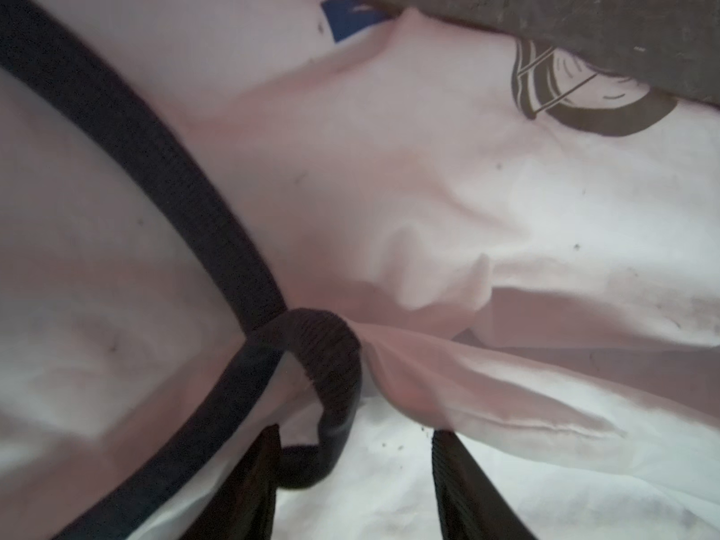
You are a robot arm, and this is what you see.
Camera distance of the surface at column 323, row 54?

About 9.1 centimetres.

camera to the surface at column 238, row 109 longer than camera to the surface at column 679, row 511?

No.

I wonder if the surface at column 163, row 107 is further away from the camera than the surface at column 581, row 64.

No.

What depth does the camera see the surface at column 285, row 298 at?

About 10.3 centimetres.

